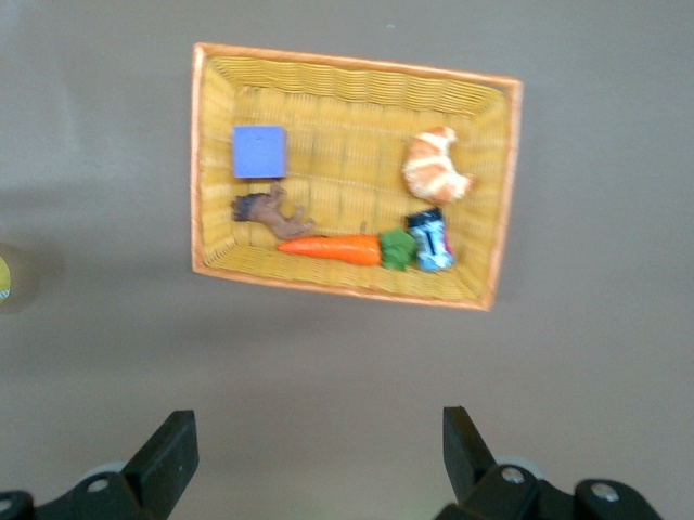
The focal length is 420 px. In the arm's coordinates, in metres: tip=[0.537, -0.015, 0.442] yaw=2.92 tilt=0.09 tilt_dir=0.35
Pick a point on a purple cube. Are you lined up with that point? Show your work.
Purple cube: pixel (258, 145)
Going straight down, the gripper lands at: (360, 257)
Gap right in the picture ≈ -0.122 m
Gap up in the picture ≈ 0.145 m
Picture right, in the arm's axes = (cos(yaw), sin(yaw)) = (cos(2.92), sin(2.92)) = (-0.976, 0.220)
Picture up, in the arm's axes = (-sin(yaw), cos(yaw)) = (-0.220, -0.976)
Move = gap right * picture right + gap up * picture up = -0.122 * (-0.976, 0.220) + 0.145 * (-0.220, -0.976) = (0.087, -0.168) m
Goal = tip + move = (0.537, -0.015) + (0.087, -0.168) = (0.624, -0.183) m
Distance to move = sqrt(0.087^2 + (-0.168)^2) = 0.189 m
Lined up (within 0.02 m)? 0.189 >= 0.02, so no
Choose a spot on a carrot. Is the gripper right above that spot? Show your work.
Carrot: pixel (360, 249)
Going straight down, the gripper lands at: (360, 257)
Gap right in the picture ≈ 0.001 m
Gap up in the picture ≈ 0.010 m
Picture right, in the arm's axes = (cos(yaw), sin(yaw)) = (cos(2.92), sin(2.92)) = (-0.976, 0.220)
Picture up, in the arm's axes = (-sin(yaw), cos(yaw)) = (-0.220, -0.976)
Move = gap right * picture right + gap up * picture up = 0.001 * (-0.976, 0.220) + 0.010 * (-0.220, -0.976) = (-0.003, -0.010) m
Goal = tip + move = (0.537, -0.015) + (-0.003, -0.010) = (0.534, -0.025) m
Distance to move = sqrt((-0.003)^2 + (-0.010)^2) = 0.010 m
Lined up (within 0.02 m)? 0.010 < 0.02, so yes
